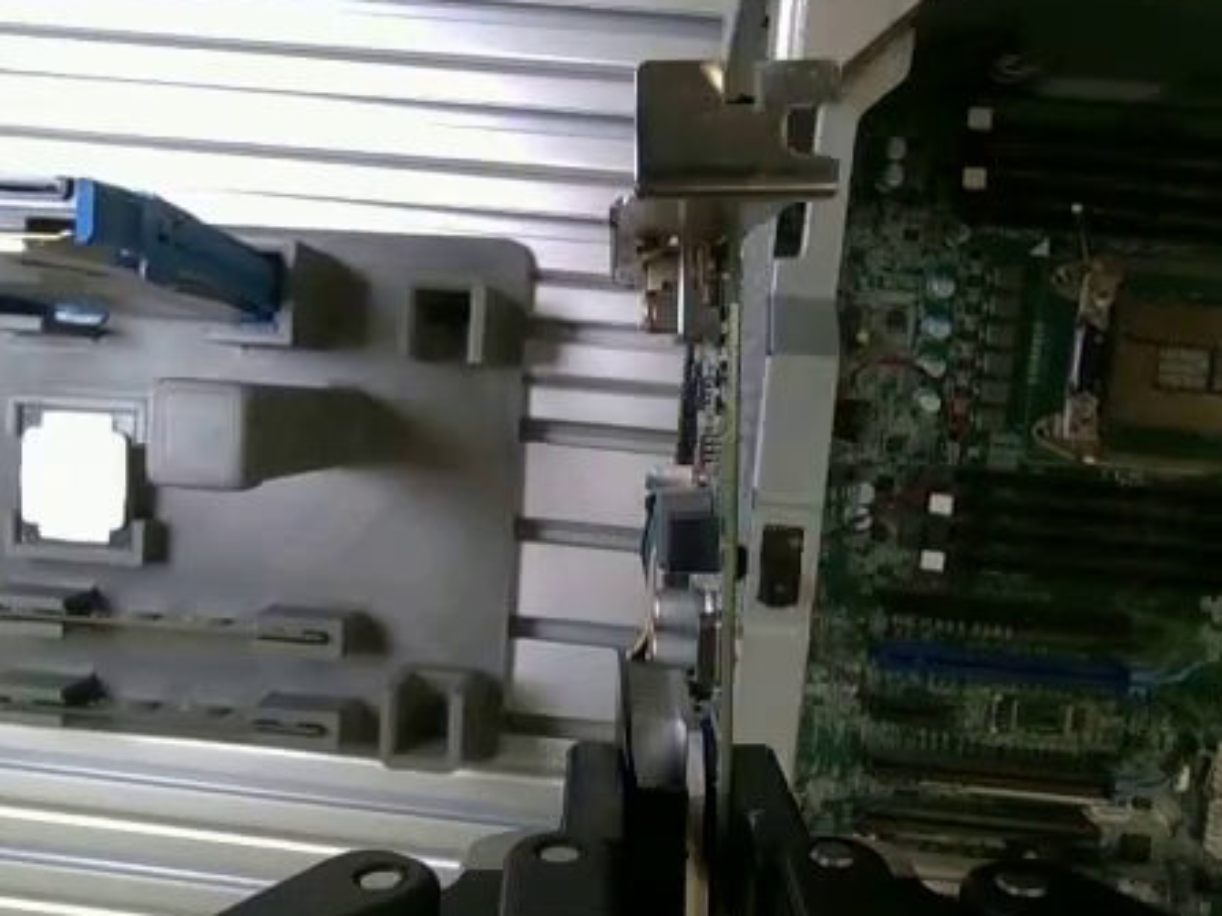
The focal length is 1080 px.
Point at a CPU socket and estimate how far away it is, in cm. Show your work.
Location: (1182, 351)
Edges: (1167, 468), (1188, 270)
Size in the image = √((1188 − 1167)² + (468 − 270)²) = 199 px
Physical size ≈ 7.2 cm
Distance = focal length × physical size / size in the image = 1080 × 7.2 / 199 = 39.1 cm
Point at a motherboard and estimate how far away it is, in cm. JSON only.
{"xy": [1141, 602], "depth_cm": 39.6}
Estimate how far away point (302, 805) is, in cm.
44.4
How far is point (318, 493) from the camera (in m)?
0.428
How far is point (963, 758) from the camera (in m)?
0.406
